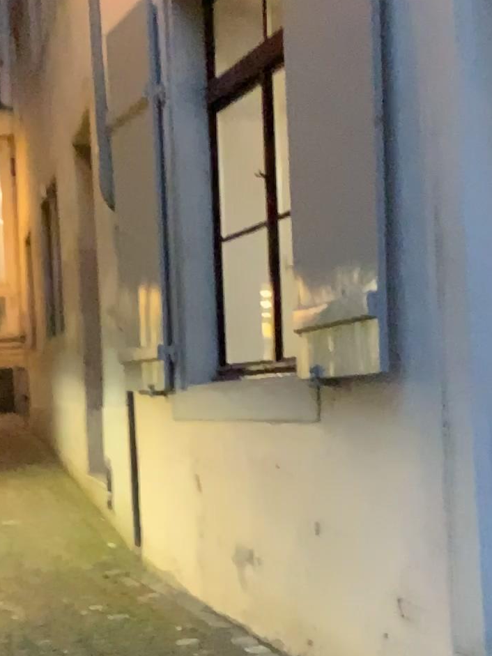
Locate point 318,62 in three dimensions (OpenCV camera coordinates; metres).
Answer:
(0.23, -0.83, 3.62)

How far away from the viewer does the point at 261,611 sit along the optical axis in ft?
14.0

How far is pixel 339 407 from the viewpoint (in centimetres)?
356

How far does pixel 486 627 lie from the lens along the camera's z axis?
299cm

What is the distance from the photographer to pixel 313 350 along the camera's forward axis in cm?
355

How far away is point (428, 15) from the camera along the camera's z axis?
3.06 m

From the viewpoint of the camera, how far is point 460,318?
2.99m

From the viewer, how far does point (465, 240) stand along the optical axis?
2.98 meters

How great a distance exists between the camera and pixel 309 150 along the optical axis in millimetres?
3691

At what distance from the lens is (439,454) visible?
9.88ft
